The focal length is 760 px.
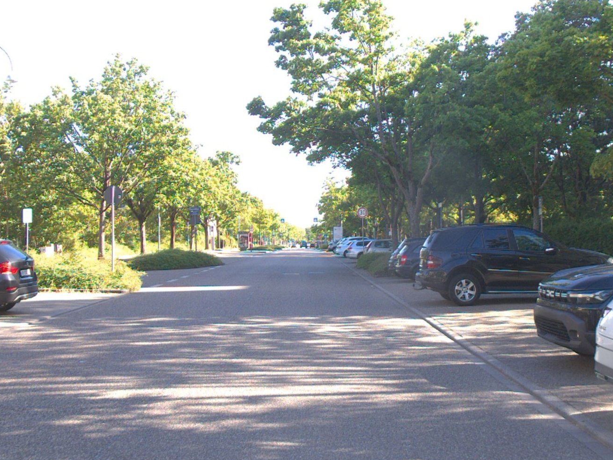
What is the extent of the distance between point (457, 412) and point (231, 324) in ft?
24.1

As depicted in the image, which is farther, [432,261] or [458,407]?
[432,261]

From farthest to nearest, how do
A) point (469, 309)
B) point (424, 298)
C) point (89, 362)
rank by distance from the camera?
point (424, 298) > point (469, 309) > point (89, 362)

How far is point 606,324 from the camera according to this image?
6242 mm

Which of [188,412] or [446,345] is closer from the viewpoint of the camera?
[188,412]

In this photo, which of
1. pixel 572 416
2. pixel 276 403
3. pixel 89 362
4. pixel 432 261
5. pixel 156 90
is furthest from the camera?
pixel 156 90

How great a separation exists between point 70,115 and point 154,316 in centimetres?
2817

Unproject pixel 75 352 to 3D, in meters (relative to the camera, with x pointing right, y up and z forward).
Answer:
(-3.16, -1.60, 10.41)

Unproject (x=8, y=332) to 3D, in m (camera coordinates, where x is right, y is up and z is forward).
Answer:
(-4.99, -1.63, 12.78)

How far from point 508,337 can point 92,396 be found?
21.5 feet

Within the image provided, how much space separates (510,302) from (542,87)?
4.85 m

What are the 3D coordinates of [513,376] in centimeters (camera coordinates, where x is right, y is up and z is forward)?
(236, -159, 854)

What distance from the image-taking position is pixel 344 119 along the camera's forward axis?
29696mm

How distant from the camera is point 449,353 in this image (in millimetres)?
10149

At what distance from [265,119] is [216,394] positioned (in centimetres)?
2416

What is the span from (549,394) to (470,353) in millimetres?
2808

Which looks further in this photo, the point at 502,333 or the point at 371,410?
the point at 502,333

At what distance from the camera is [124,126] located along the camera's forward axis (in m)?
41.1

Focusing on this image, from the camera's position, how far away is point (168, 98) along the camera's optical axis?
4691 cm

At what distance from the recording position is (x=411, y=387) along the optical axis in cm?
788

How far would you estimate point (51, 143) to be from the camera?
140 ft

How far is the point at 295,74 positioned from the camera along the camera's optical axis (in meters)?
30.9

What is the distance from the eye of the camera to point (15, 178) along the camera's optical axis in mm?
44693
